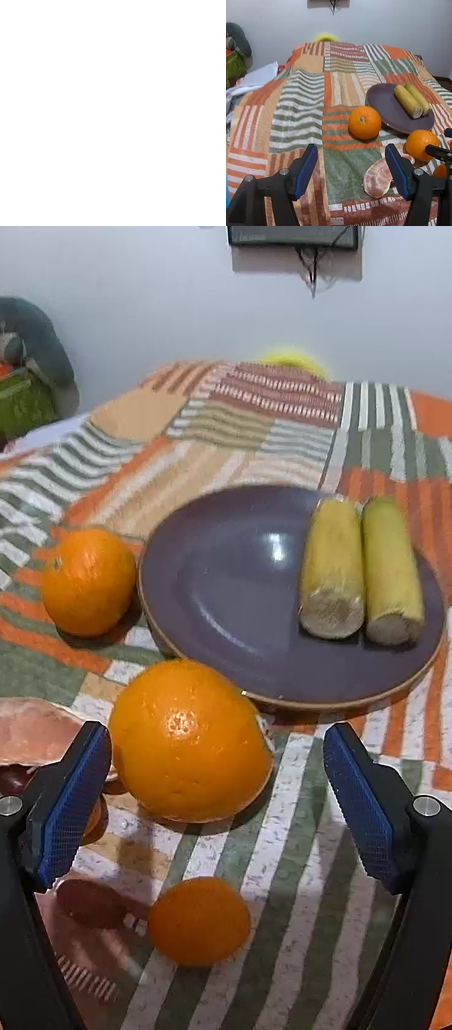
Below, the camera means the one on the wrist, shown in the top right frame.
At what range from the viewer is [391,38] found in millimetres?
1233

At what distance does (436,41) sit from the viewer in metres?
1.205

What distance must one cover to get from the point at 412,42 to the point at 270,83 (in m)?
1.630

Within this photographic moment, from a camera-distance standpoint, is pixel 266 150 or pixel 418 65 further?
pixel 418 65

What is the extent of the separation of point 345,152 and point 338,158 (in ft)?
0.084

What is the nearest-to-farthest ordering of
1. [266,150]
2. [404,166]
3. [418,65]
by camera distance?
[404,166], [266,150], [418,65]

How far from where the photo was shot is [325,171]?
0.190m

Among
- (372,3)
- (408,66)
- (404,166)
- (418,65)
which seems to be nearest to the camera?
(404,166)

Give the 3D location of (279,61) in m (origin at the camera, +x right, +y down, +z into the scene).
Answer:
(-0.699, -0.586, 1.305)

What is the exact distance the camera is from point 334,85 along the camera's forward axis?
374 mm

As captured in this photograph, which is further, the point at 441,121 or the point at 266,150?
the point at 441,121

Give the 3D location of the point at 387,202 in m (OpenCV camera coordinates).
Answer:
(0.066, 0.128, 0.143)

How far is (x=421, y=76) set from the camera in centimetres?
47.9

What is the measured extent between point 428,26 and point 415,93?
156.2 cm

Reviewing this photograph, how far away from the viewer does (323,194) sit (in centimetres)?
16.7

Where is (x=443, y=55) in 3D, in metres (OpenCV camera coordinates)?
(1.559, -0.897, 1.340)

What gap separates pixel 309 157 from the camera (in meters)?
0.096

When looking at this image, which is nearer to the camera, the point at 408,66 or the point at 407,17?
the point at 408,66

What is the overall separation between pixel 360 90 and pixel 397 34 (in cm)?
131.4

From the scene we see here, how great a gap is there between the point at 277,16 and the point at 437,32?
1944mm

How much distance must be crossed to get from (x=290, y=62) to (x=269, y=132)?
1.459 ft

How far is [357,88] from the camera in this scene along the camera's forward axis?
1.246ft

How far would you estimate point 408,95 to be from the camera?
307mm
